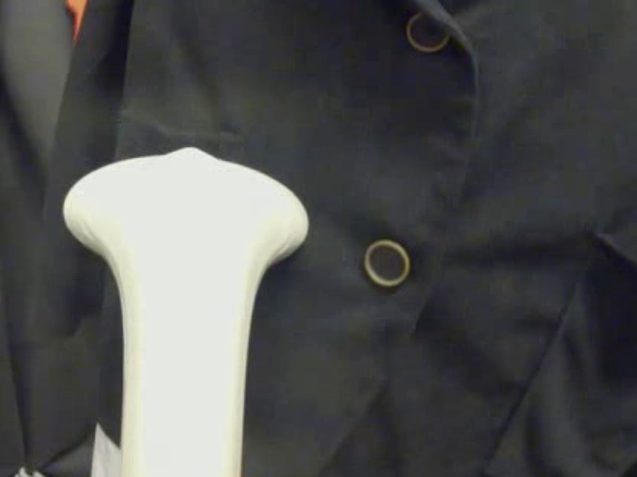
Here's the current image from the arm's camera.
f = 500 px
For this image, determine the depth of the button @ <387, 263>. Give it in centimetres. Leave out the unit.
22.6

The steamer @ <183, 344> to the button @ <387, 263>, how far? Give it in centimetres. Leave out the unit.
12.3

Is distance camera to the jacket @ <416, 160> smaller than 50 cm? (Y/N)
Y

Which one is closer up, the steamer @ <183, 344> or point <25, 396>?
steamer @ <183, 344>

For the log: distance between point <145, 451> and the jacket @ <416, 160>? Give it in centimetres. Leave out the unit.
17.6

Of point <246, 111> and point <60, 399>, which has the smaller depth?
point <246, 111>

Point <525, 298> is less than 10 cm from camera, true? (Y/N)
N

